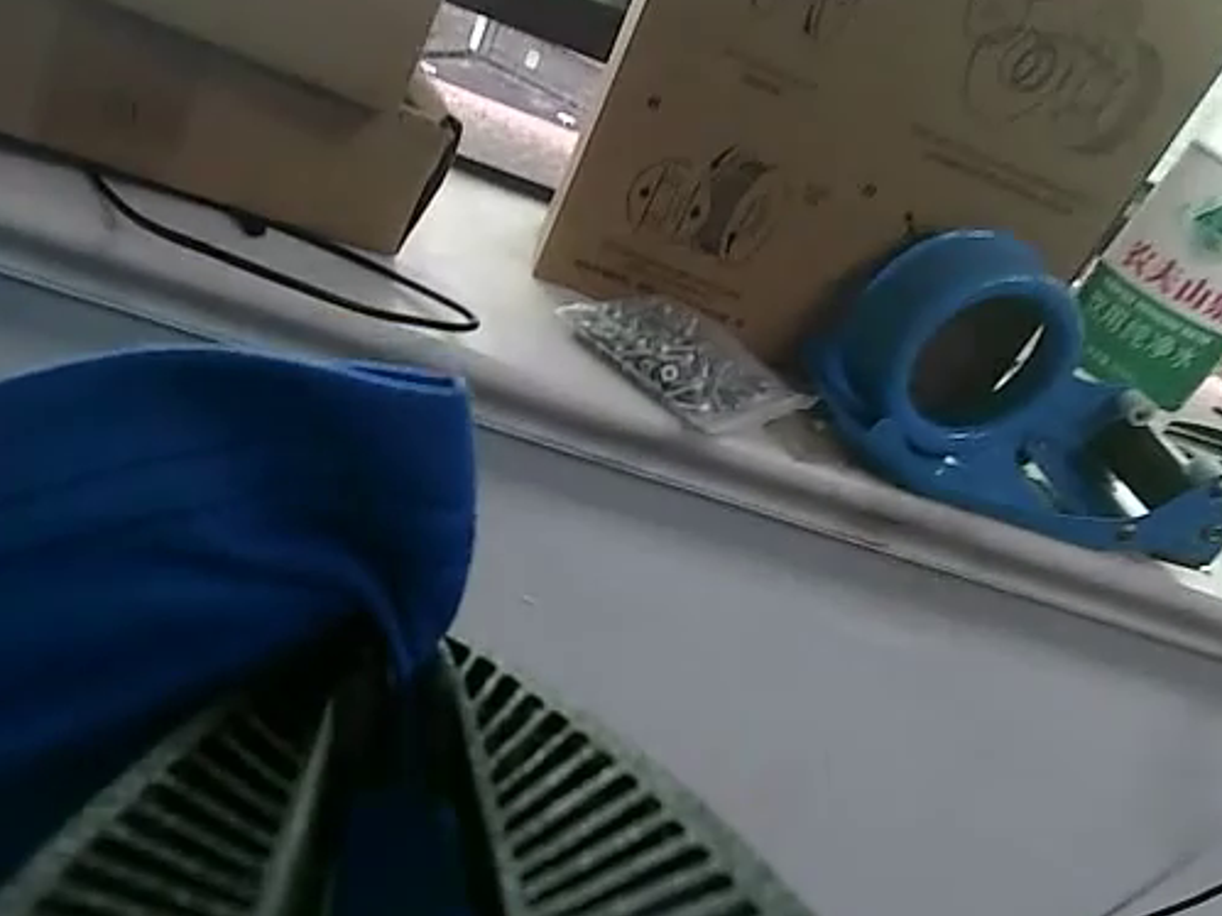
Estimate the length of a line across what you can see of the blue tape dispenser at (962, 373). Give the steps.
Real size ≈ 13.8 cm
Endpoints: (877, 275), (1114, 547)
Apparent size = √((1114 - 877)² + (547 - 275)²) = 361 px
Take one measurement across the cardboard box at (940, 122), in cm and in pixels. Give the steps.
Real size ≈ 20.7 cm
Endpoints: (591, 122), (1179, 122)
Apparent size = 1179 - 591 = 588 px
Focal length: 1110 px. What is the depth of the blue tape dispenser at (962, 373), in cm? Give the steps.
Depth = focal length × real size / apparent size = 1110 × 13.8 / 361 = 42.4 cm
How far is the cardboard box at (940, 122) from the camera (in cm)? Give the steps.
Depth = focal length × real size / apparent size = 1110 × 20.7 / 588 = 39.1 cm
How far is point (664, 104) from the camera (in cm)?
41.1
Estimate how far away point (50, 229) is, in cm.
33.0
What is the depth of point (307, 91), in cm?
35.5
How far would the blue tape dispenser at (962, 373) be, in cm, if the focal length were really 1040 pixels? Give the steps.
Depth = focal length × real size / apparent size = 1040 × 13.8 / 361 = 39.8 cm
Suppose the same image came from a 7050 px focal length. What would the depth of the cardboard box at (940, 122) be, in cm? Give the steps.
Depth = focal length × real size / apparent size = 7050 × 20.7 / 588 = 248.2 cm
